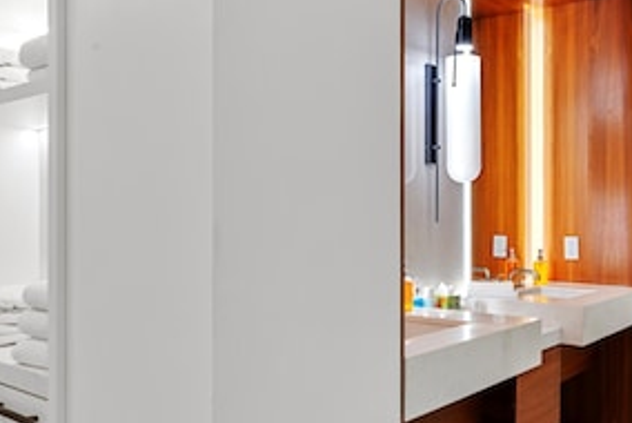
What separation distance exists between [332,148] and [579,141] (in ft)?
8.09

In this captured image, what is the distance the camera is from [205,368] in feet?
4.13

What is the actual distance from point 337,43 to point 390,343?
65 cm

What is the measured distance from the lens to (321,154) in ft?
4.80

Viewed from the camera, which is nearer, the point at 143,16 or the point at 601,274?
the point at 143,16

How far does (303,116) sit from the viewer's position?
4.67 feet

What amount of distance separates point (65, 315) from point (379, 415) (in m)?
0.69

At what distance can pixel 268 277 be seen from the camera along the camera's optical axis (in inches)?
52.6

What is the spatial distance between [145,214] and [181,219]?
0.36 ft

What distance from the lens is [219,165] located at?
4.14 feet

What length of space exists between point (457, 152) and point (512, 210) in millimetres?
583

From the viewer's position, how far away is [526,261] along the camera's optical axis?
3.66 metres

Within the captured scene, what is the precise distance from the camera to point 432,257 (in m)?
3.24

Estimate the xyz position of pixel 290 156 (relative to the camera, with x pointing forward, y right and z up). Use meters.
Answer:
(1.39, -0.04, 0.10)

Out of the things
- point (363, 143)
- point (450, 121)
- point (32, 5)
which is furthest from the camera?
point (450, 121)

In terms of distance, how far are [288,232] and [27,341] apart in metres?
0.91

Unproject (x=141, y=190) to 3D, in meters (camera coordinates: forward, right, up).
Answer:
(1.41, -0.31, 0.04)

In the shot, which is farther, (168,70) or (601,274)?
(601,274)

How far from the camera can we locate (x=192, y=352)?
4.22 feet

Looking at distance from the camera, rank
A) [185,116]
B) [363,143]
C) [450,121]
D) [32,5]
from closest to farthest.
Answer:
[185,116] < [363,143] < [32,5] < [450,121]

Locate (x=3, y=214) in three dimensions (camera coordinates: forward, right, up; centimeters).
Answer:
(248, -97, -2)

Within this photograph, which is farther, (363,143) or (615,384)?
(615,384)

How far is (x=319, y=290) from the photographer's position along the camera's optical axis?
4.74 ft
